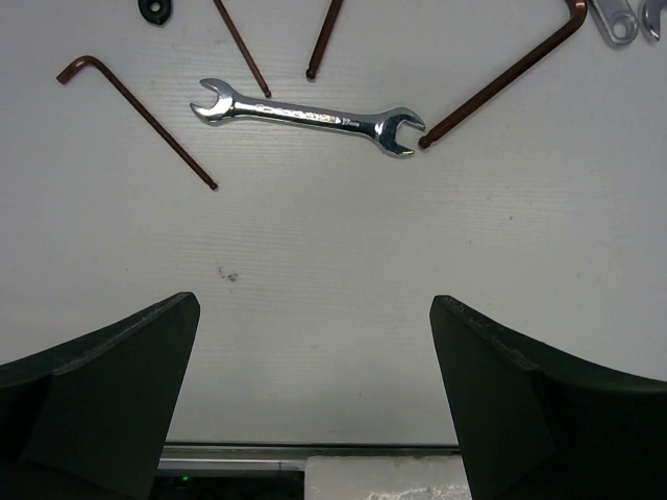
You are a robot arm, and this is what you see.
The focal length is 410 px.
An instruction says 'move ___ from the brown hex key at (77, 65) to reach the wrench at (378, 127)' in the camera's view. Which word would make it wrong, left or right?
left
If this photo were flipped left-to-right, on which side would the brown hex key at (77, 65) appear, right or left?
right
